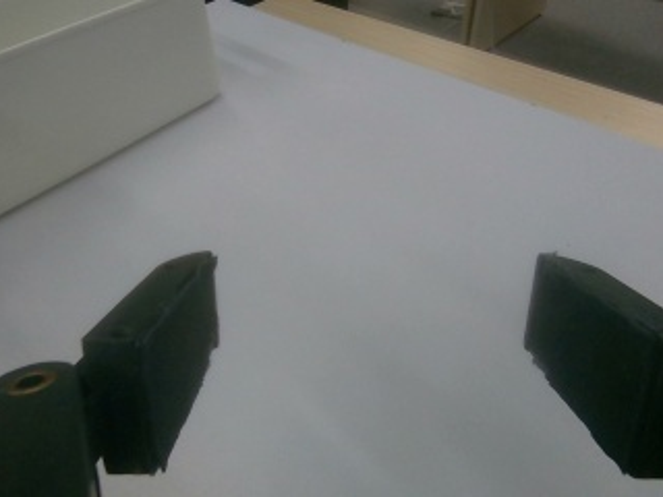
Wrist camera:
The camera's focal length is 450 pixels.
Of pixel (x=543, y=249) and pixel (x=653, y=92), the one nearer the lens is pixel (x=543, y=249).
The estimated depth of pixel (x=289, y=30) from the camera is 47.2 centimeters.
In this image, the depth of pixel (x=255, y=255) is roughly 27.1 centimeters.
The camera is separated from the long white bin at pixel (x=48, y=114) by 28.9 centimeters.
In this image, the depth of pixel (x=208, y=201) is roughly 30.4 centimeters.
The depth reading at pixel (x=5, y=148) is 28.0 centimeters.
